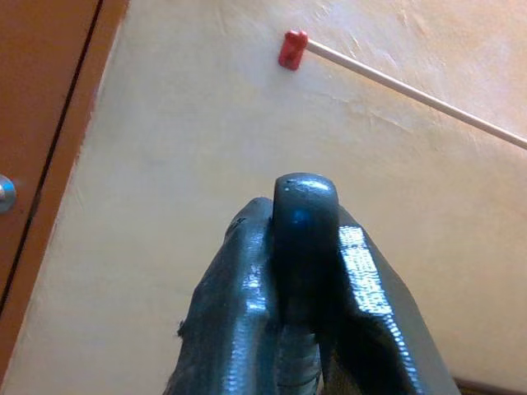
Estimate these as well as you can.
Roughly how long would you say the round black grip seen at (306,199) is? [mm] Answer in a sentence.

Measured along its longest side, the round black grip seen at (306,199) is about 33 millimeters.

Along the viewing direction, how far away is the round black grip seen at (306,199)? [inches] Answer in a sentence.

Along the camera's viewing axis, the round black grip seen at (306,199) is 2.7 inches out.

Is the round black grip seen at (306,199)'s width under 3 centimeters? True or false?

True.

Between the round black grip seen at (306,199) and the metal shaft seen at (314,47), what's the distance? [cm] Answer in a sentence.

The metal shaft seen at (314,47) lies at a distance from the round black grip seen at (306,199) of about 59.0 centimeters.

